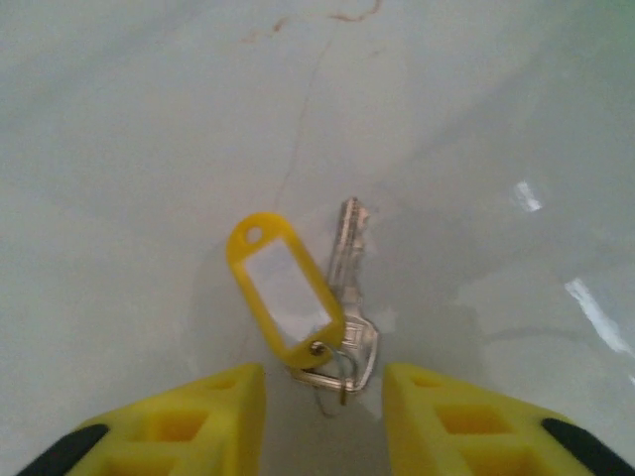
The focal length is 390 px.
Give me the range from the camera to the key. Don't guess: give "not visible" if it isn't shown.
4.4 inches.
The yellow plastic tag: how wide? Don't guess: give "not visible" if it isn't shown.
0.9 inches.
